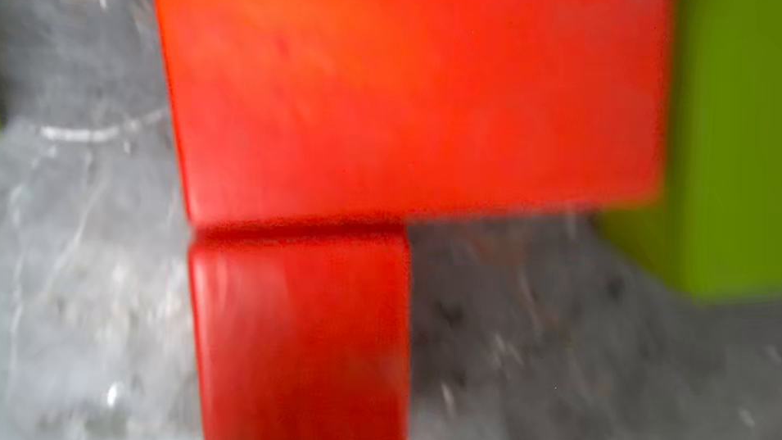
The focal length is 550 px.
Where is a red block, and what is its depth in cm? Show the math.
Pixel: (420, 83)
Edge pixels: (173, 106), (668, 63)
Apparent size = √((668 - 173)² + (106 - 63)²) = 497 px
Real size ≈ 5.8 cm
Distance = focal length × real size / apparent size = 550 × 5.8 / 497 = 6.4 cm
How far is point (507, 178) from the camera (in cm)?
6.7
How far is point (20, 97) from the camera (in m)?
0.094
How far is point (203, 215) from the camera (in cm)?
6.8
